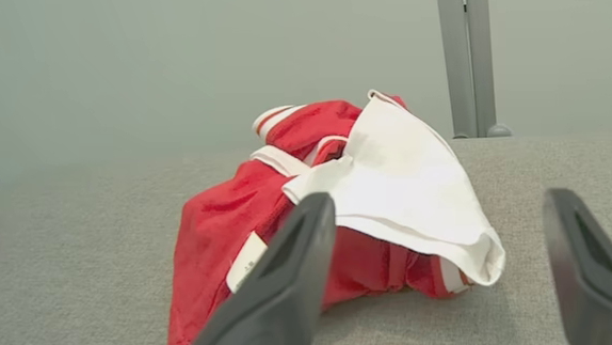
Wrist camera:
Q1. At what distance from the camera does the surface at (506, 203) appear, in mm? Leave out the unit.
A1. 361

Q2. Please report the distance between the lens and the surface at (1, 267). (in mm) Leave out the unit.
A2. 467

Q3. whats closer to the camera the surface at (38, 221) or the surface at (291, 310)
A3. surface at (291, 310)

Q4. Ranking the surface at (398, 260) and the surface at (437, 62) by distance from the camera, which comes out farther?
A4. surface at (437, 62)

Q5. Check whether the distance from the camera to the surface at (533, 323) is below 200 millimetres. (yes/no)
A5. No.

